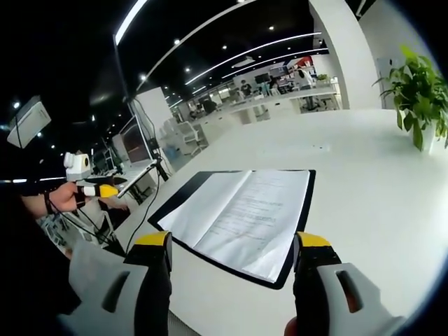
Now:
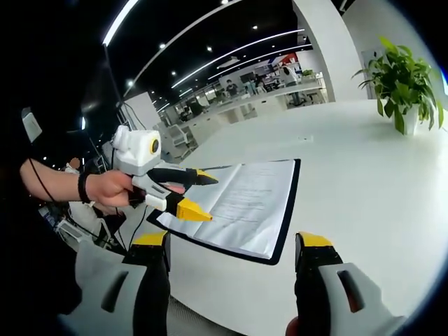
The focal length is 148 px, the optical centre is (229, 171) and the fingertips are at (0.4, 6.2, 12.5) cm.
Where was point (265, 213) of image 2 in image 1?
[273, 230]
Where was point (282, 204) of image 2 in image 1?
[293, 221]
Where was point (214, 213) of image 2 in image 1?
[218, 224]
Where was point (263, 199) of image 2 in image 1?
[273, 214]
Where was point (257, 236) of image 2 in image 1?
[262, 258]
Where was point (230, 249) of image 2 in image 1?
[233, 267]
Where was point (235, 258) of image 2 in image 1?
[237, 278]
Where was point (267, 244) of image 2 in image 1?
[272, 267]
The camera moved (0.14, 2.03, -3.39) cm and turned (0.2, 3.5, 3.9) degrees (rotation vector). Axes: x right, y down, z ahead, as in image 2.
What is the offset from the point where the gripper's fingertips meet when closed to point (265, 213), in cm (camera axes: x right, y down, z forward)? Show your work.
In image 1: (273, 230)
Lens distortion: too large to triangulate
Estimated depth ≈ 29.1 cm
Right of the camera ≈ 7.4 cm
Down from the camera ≈ 8.7 cm
From the fingertips = (right, down, depth) - fingertips = (7.4, 8.7, 29.1) - (0.4, 6.2, 12.5) = (7.0, 2.5, 16.6) cm
Would closing now pinch that exact spot? no
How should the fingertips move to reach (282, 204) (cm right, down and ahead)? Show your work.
In image 1: (293, 221)
Lens distortion: too large to triangulate
Estimated depth ≈ 29.4 cm
Right of the camera ≈ 11.1 cm
Down from the camera ≈ 7.0 cm
From the fingertips = (right, down, depth) - fingertips = (11.1, 7.0, 29.4) - (0.4, 6.2, 12.5) = (10.7, 0.8, 16.9) cm
Would closing now pinch that exact spot? no
